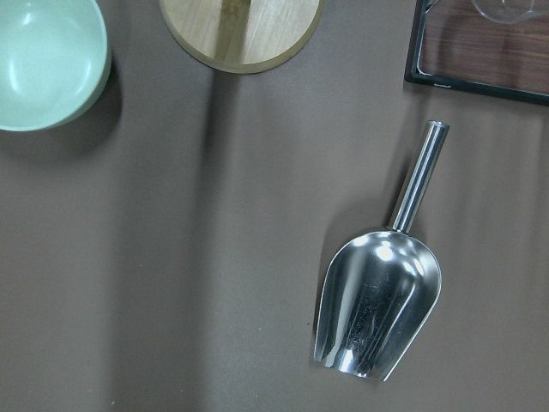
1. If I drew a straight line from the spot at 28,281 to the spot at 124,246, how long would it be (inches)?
3.7 in
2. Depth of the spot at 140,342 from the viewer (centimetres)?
37.1 cm
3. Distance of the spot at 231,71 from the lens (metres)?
0.364 m
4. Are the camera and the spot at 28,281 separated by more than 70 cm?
no
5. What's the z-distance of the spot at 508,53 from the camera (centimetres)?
36.5 cm
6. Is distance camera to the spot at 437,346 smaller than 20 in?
yes
